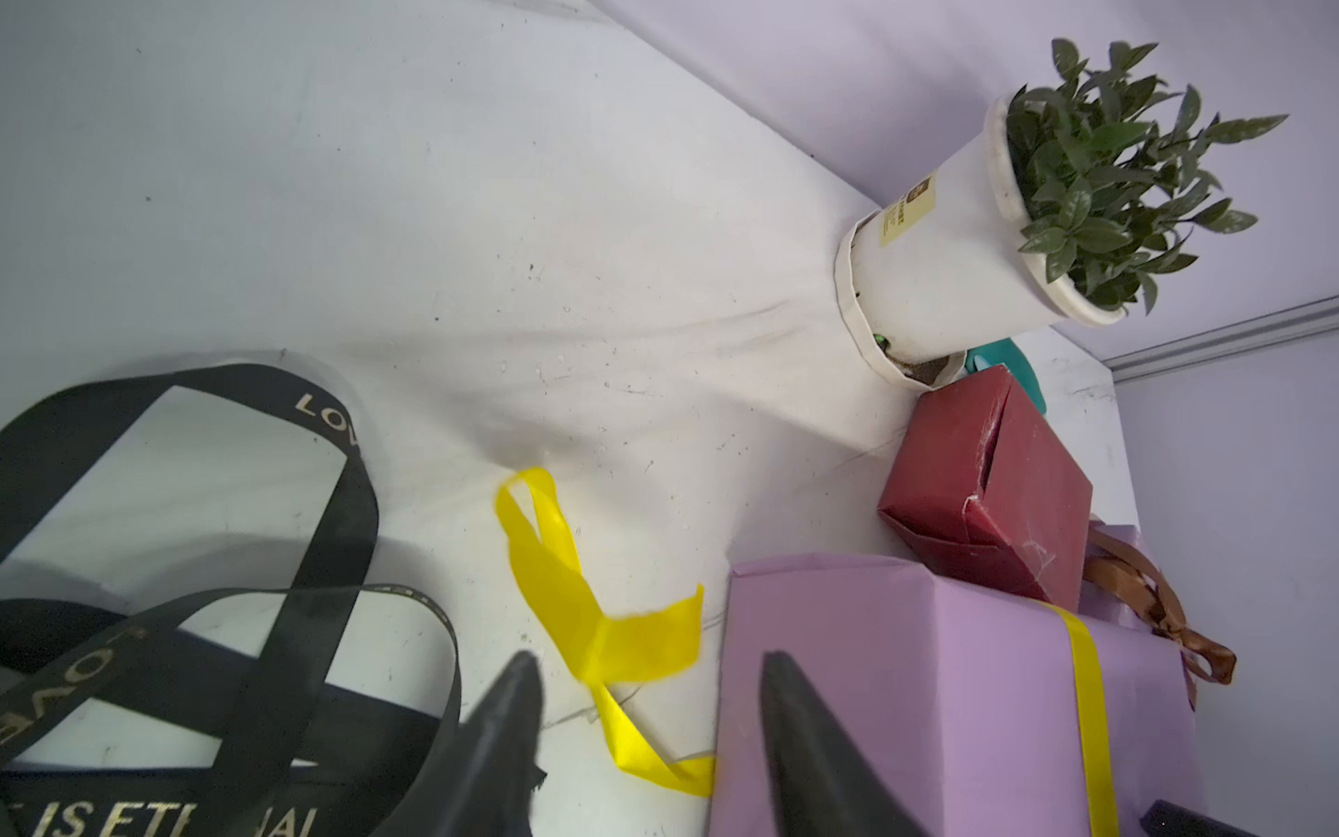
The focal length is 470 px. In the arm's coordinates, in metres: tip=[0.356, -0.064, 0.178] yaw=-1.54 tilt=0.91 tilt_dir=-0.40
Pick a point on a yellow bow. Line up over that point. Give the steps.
Yellow bow: at (634, 649)
Going straight down, the gripper lands at: (503, 623)
Error right in the image: about 0.072 m
Error up in the image: about -0.014 m
Image right, in the arm's axes = (cos(yaw), sin(yaw)) = (cos(-1.54), sin(-1.54)) = (0.031, -1.000)
Image up, in the arm's axes = (-sin(yaw), cos(yaw)) = (1.000, 0.031)
Move = error right * image right + error up * image up = 0.072 * (0.031, -1.000) + (-0.014) * (1.000, 0.031) = (-0.012, -0.072) m
New position = tip + move = (0.356, -0.064) + (-0.012, -0.072) = (0.344, -0.136) m
Length of the move = sqrt((-0.012)^2 + (-0.072)^2) = 0.073 m
Lined up to begin with (within 0.02 m)? 0.073 >= 0.02, so no
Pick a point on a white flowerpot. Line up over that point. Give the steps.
White flowerpot: at (941, 286)
Going straight down, the gripper lands at: (503, 623)
Error right in the image: about 0.278 m
Error up in the image: about 0.215 m
Image right, in the arm's axes = (cos(yaw), sin(yaw)) = (cos(-1.54), sin(-1.54)) = (0.031, -1.000)
Image up, in the arm's axes = (-sin(yaw), cos(yaw)) = (1.000, 0.031)
Move = error right * image right + error up * image up = 0.278 * (0.031, -1.000) + 0.215 * (1.000, 0.031) = (0.224, -0.271) m
New position = tip + move = (0.356, -0.064) + (0.224, -0.271) = (0.580, -0.335) m
Length of the move = sqrt(0.224^2 + (-0.271)^2) = 0.352 m
Lined up to begin with (within 0.02 m)? 0.352 >= 0.02, so no
